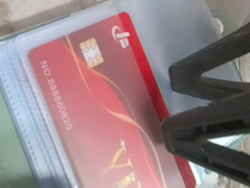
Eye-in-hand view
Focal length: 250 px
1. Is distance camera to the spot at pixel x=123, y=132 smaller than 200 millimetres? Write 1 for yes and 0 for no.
1
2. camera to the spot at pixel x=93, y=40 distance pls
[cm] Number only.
10.9
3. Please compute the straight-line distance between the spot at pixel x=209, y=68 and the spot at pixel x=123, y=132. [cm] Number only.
5.5
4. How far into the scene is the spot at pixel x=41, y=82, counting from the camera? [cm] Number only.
9.3
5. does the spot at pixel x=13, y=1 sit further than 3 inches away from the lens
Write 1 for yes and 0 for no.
1
